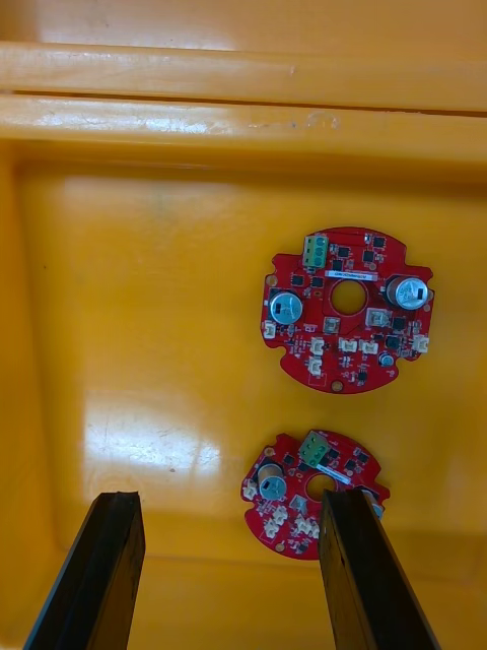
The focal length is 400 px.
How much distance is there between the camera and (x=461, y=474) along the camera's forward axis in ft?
0.835

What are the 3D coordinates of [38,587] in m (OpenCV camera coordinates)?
(-0.128, 0.178, 0.258)

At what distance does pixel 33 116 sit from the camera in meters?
0.144

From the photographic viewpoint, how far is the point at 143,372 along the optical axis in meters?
0.244

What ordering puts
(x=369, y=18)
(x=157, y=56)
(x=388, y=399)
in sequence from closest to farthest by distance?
(x=157, y=56) < (x=369, y=18) < (x=388, y=399)

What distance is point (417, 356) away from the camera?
0.218 metres

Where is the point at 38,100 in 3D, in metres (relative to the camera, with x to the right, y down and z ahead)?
(-0.071, -0.078, 0.143)

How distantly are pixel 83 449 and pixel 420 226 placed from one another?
0.810 ft

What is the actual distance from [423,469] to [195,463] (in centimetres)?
14.7

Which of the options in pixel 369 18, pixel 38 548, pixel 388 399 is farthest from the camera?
pixel 38 548

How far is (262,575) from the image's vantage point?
0.922 feet

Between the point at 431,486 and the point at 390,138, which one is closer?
the point at 390,138

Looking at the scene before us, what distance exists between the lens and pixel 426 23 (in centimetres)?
18.4

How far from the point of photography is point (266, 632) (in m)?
0.253

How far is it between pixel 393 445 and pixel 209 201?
18.6 centimetres

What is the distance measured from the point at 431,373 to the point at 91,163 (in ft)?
0.737

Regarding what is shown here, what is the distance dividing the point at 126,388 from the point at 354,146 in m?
0.186

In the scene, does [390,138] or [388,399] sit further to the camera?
[388,399]

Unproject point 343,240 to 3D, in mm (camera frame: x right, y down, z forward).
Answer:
(58, -40, 212)

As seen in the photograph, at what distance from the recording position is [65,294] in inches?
9.15

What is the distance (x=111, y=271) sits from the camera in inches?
8.92

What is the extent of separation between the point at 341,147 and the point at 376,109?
0.68 inches
